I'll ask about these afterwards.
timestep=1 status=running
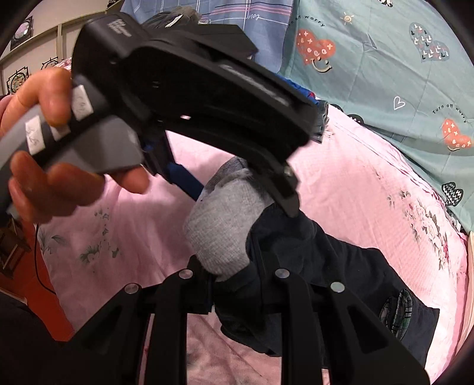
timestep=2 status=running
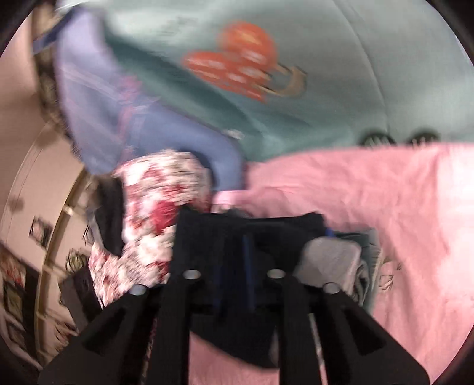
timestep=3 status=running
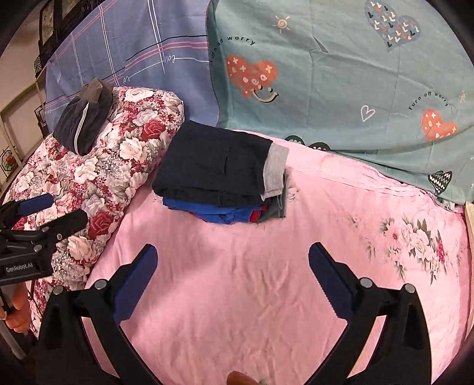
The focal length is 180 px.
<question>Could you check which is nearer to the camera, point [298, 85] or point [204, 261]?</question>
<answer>point [204, 261]</answer>
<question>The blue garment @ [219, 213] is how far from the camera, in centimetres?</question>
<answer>33 cm</answer>
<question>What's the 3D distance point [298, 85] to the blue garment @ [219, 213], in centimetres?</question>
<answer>36 cm</answer>
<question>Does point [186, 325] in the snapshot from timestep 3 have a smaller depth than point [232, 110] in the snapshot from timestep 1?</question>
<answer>no</answer>
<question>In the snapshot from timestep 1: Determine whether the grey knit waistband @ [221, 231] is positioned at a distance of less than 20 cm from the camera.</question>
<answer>yes</answer>
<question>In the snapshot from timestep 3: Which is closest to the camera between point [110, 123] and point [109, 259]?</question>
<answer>point [109, 259]</answer>
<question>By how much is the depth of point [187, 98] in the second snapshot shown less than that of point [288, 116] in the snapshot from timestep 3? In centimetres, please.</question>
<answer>18 cm</answer>
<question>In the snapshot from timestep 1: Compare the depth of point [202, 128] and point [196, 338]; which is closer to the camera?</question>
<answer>point [202, 128]</answer>
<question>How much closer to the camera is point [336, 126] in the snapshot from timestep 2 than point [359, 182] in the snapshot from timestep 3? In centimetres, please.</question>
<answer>17 cm</answer>
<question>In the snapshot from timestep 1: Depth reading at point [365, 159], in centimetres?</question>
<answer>38 cm</answer>
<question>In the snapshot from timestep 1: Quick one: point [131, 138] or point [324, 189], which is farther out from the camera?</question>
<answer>point [324, 189]</answer>
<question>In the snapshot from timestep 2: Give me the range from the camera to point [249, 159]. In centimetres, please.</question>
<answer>37 cm</answer>
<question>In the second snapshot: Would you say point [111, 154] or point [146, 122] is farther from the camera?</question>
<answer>point [111, 154]</answer>
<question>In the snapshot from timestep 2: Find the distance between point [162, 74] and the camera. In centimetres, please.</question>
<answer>24 cm</answer>
